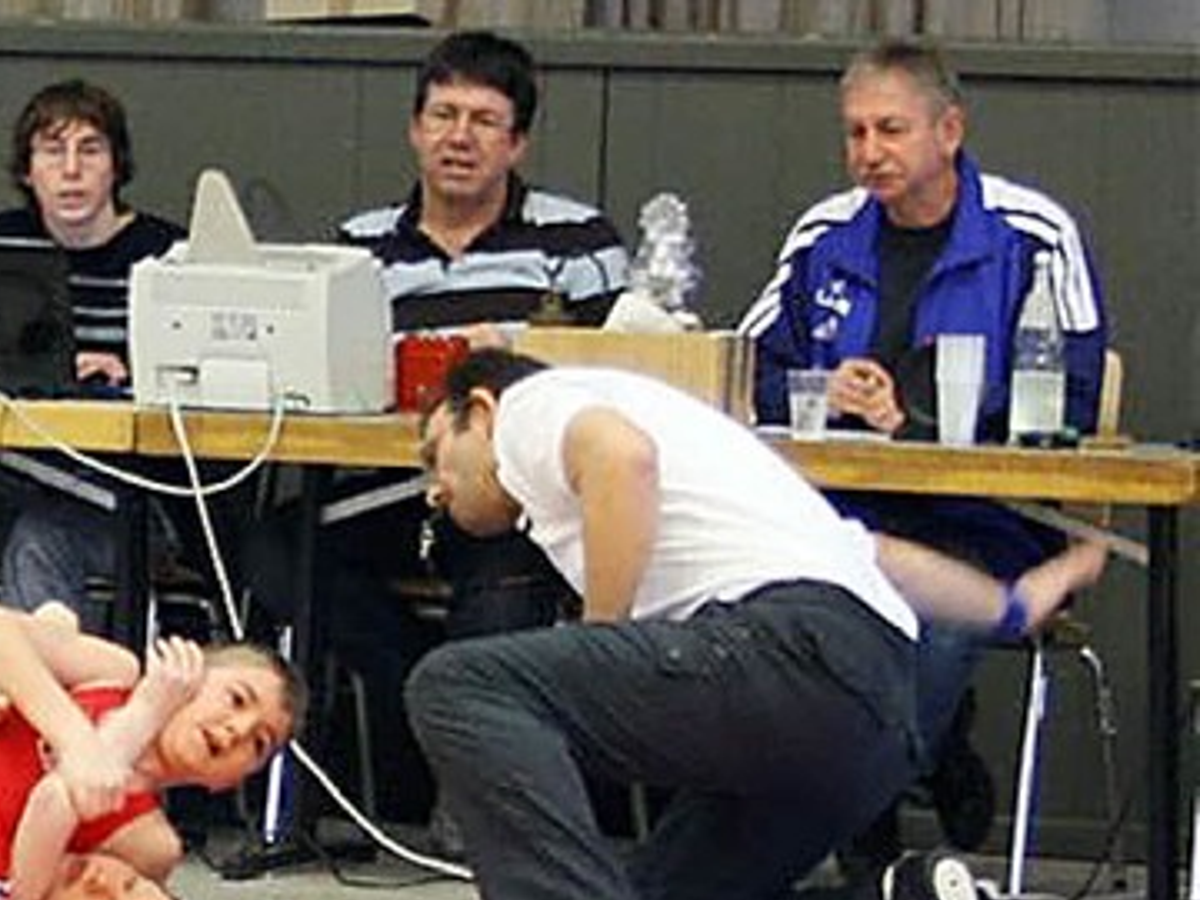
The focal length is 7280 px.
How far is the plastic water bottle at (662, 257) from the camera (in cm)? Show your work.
Edges: (676, 194), (664, 311)
Actual span ~ 20.7 cm
Apparent span = sqrt((676 - 664)**2 + (311 - 194)**2) = 118 px
Depth = focal length * actual span / apparent span = 7280 * 20.7 / 118 = 1277.1 cm
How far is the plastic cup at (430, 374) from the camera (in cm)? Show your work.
Edges: (421, 333), (421, 414)
Actual span ~ 14.0 cm
Apparent span = 414 - 333 = 81 px
Depth = focal length * actual span / apparent span = 7280 * 14.0 / 81 = 1258.3 cm
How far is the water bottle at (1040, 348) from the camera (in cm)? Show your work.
Edges: (1044, 250), (1036, 445)
Actual span ~ 32.3 cm
Apparent span = sqrt((1044 - 1036)**2 + (445 - 250)**2) = 195 px
Depth = focal length * actual span / apparent span = 7280 * 32.3 / 195 = 1205.9 cm
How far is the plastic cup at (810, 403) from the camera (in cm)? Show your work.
Edges: (809, 369), (809, 438)
Actual span ~ 11.4 cm
Apparent span = 438 - 369 = 69 px
Depth = focal length * actual span / apparent span = 7280 * 11.4 / 69 = 1202.8 cm
